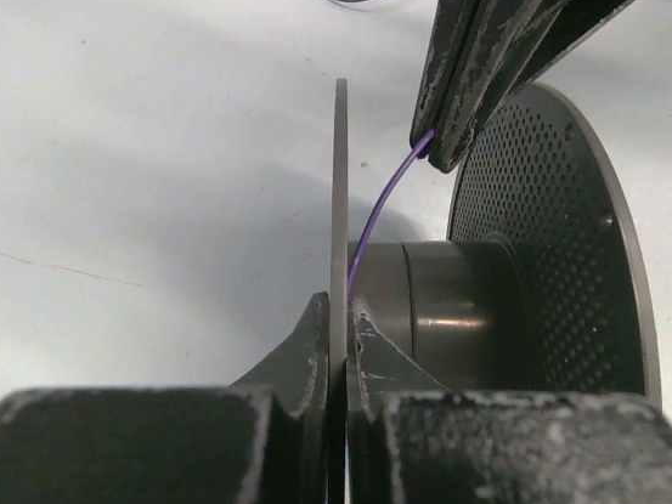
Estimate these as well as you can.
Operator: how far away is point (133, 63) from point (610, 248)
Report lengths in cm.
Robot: 33.1
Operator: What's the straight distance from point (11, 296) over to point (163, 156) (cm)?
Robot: 13.0
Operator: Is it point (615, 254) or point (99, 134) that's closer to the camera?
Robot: point (615, 254)
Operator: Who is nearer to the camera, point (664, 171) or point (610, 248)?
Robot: point (610, 248)
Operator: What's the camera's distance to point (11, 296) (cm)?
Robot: 30.2
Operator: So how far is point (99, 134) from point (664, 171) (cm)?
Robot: 38.1
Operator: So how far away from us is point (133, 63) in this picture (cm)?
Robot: 33.2
